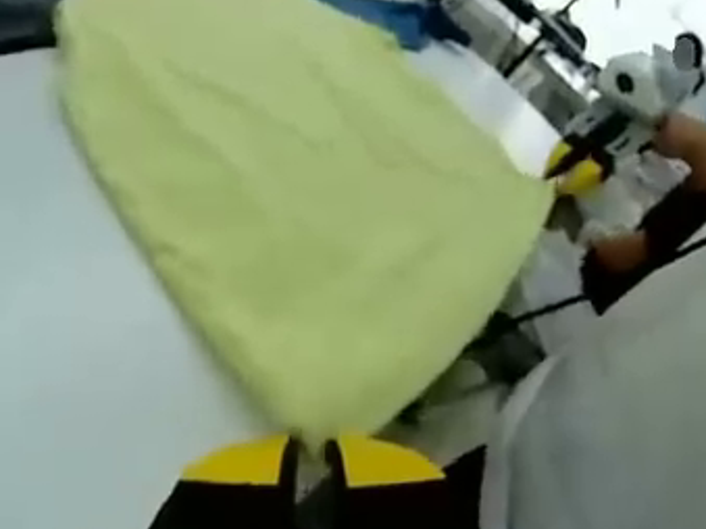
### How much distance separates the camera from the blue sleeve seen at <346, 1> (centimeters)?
45.4 centimeters

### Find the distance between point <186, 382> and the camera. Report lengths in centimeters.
12.8 centimeters

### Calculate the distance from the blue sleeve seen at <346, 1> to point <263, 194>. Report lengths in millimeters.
384 millimeters

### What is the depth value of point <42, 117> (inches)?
5.8 inches

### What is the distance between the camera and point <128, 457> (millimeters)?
105 millimeters

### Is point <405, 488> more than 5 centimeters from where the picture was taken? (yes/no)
Yes

